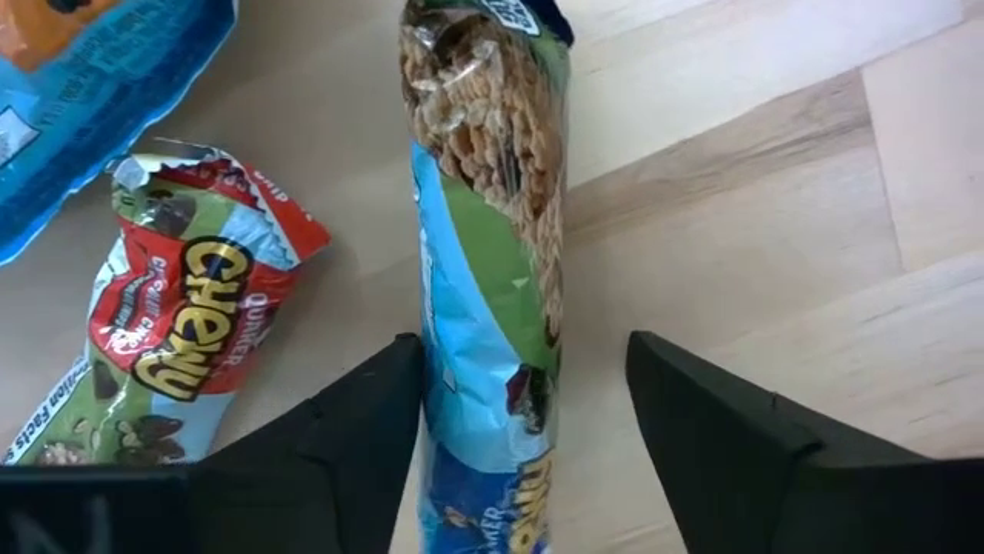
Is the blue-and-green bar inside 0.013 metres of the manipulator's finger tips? No.
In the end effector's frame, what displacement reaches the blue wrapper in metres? Left: 0.074 metres, then up: 0.053 metres, then back: 0.013 metres.
